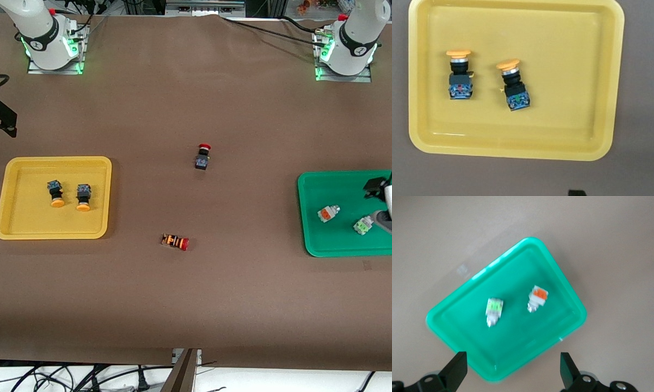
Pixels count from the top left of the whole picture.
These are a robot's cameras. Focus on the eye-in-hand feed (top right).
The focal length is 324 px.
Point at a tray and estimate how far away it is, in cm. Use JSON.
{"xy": [580, 46], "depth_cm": 52.6}
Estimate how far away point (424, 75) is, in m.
0.535
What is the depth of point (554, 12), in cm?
51.9
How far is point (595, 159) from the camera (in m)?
0.525
